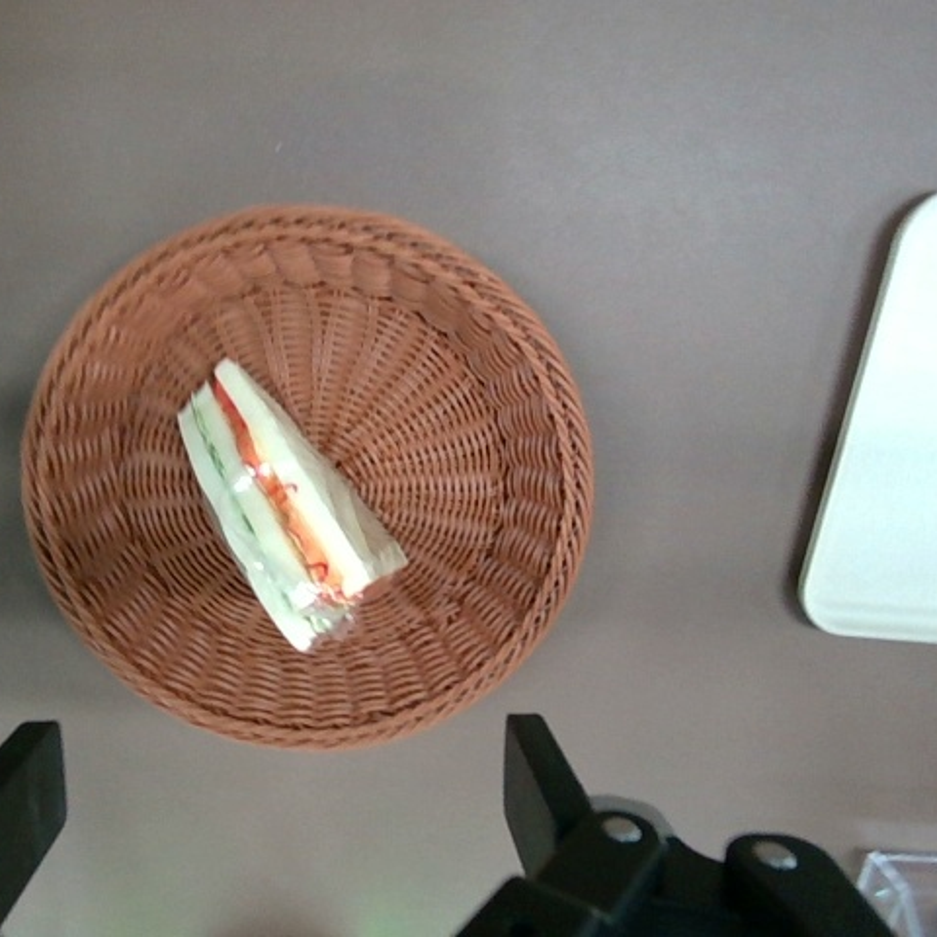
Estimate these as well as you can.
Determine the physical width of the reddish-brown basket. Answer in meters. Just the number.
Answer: 0.290
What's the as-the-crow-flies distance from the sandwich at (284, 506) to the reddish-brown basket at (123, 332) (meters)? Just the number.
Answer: 0.123
